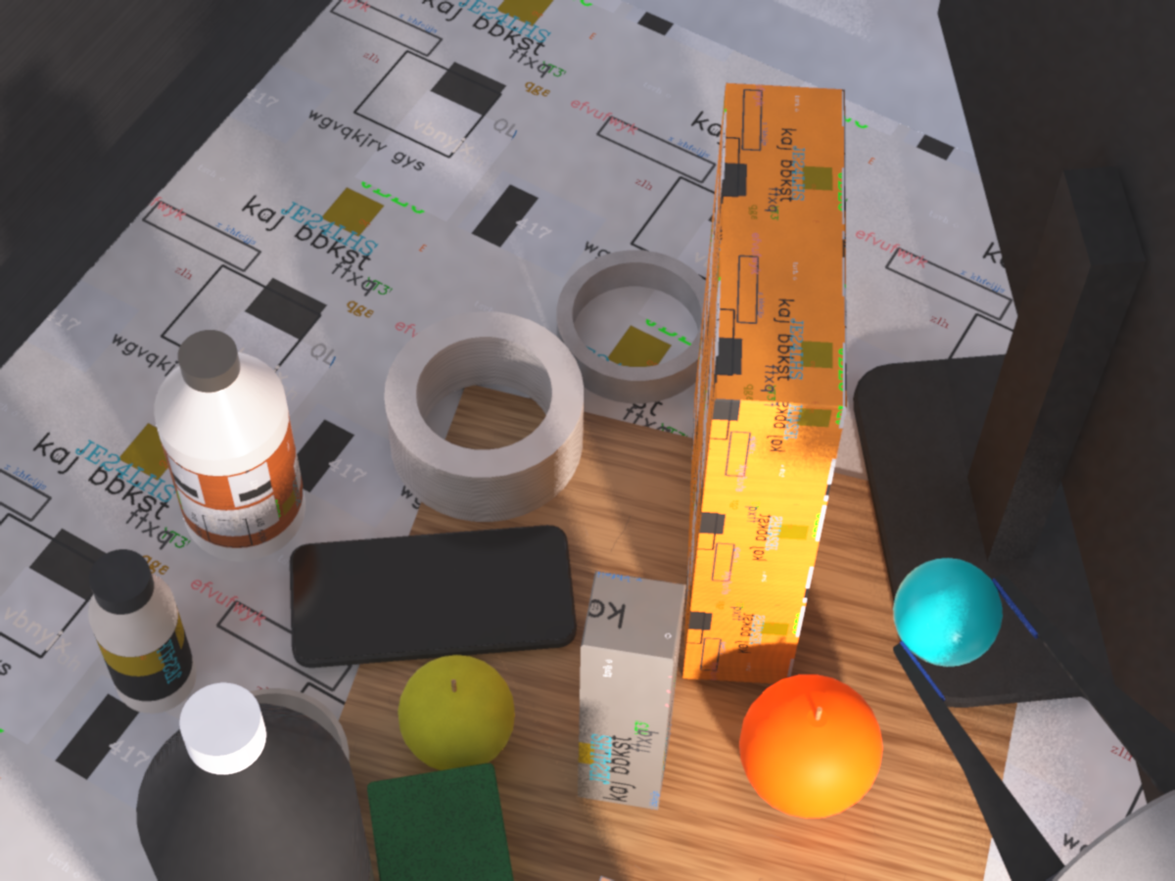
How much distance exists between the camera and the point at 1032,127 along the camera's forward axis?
111.2 cm

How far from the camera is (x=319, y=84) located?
1.373 metres

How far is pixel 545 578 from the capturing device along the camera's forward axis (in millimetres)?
1169

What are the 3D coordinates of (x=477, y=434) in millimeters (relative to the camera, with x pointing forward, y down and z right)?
(1228, -4, -64)

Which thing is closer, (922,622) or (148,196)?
(922,622)

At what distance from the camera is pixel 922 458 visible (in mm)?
1211

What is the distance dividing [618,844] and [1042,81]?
44.7 cm

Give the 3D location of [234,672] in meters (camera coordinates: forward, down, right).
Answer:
(1.148, 0.125, -0.190)

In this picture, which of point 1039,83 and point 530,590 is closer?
point 1039,83

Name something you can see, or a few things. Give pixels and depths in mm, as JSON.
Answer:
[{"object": "ball", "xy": [947, 612], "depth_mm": 826}, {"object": "phone", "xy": [431, 596], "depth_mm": 1161}]

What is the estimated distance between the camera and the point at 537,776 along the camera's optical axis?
111.4 cm

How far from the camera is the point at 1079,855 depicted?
75.7 cm

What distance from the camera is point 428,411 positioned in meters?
1.233

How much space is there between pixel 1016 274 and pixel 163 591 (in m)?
0.488

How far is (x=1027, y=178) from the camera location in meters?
1.129

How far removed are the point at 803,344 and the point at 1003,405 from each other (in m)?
0.222

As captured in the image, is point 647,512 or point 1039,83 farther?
point 647,512

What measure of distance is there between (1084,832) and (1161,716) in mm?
142
